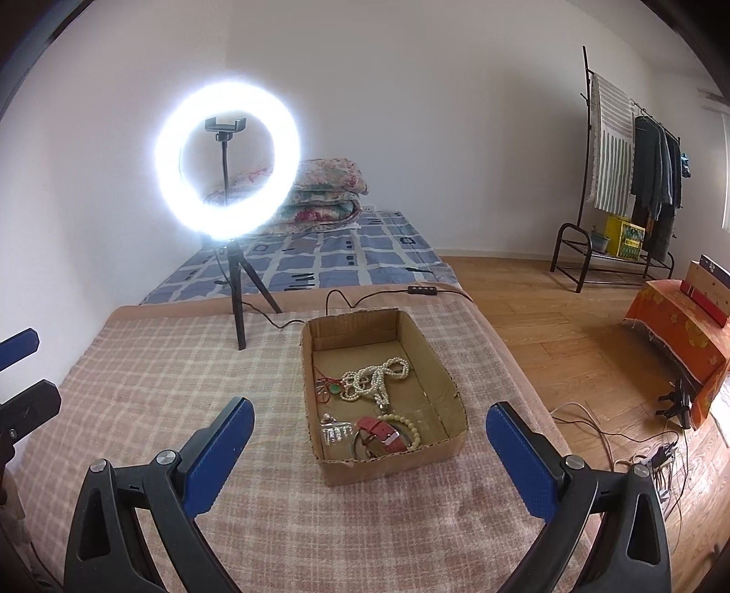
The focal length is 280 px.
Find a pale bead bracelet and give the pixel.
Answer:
(413, 429)

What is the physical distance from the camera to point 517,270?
1.648 metres

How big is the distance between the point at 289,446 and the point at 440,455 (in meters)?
0.182

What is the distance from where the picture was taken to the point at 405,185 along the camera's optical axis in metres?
1.564

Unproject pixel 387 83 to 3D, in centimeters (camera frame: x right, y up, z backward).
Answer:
(11.5, 135.2, -120.6)

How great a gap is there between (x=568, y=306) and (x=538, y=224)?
0.778 meters

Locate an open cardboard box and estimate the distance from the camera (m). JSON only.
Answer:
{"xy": [388, 465], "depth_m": 0.259}

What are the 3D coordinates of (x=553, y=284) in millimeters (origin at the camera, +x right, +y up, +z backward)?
(1164, 206, -1474)

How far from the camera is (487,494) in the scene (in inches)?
9.91

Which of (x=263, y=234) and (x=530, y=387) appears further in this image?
(x=263, y=234)

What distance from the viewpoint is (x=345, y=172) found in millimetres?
1036

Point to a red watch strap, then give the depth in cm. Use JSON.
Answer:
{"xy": [381, 431], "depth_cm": 27.0}

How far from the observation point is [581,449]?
1.864 ft

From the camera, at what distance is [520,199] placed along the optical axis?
1603mm

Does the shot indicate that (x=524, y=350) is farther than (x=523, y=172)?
No

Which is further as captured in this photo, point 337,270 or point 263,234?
point 263,234

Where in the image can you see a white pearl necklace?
[374, 381]

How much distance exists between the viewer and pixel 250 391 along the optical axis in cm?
39.5

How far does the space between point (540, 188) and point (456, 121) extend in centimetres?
76.2

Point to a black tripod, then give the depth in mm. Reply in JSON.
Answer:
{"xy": [237, 293], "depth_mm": 484}

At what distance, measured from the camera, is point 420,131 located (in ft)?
4.517

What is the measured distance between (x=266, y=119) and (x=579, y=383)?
1168mm
